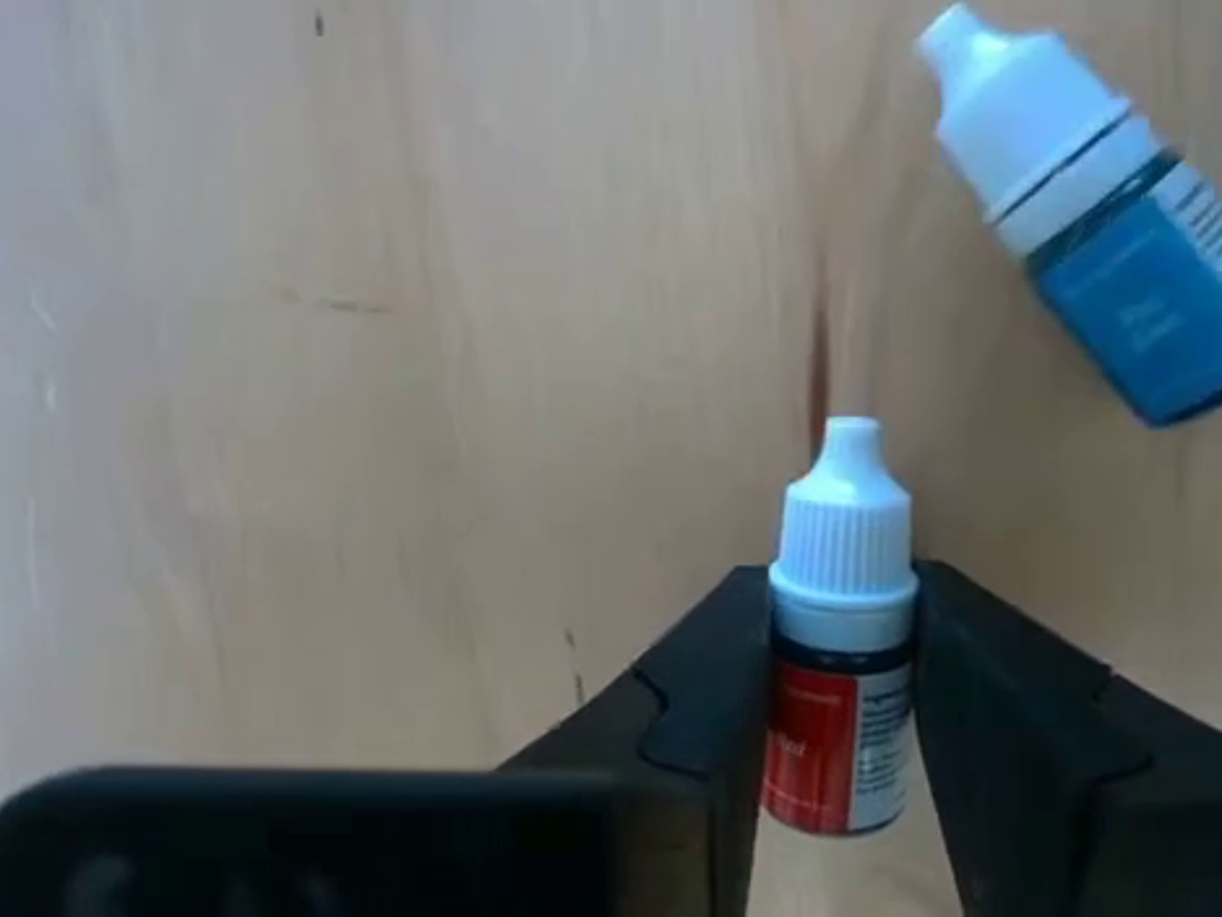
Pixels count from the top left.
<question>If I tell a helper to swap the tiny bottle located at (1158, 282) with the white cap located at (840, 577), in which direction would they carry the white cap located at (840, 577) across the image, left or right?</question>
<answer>right</answer>
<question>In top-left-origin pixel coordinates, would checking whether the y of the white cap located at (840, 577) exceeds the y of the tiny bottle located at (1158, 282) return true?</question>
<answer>yes</answer>
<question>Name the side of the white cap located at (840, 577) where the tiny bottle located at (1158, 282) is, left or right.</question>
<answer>right</answer>
